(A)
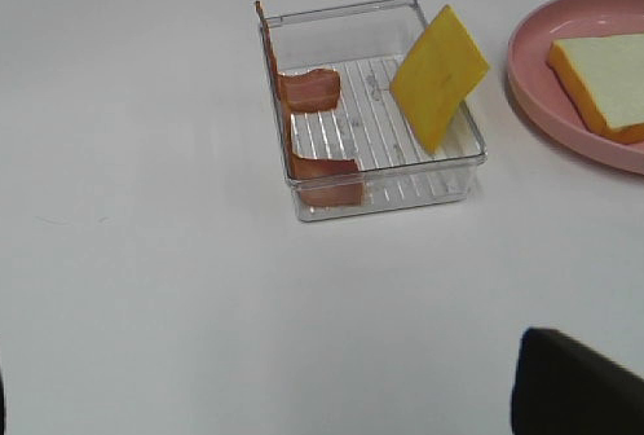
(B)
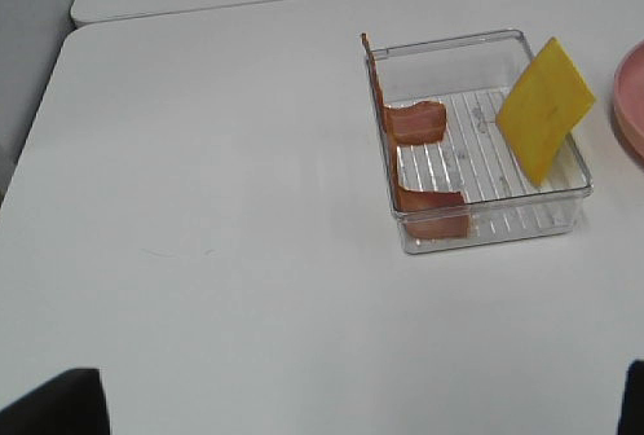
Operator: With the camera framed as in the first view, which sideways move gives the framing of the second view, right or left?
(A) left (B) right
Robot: (A) left
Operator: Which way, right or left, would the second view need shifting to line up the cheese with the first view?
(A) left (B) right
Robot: (A) left
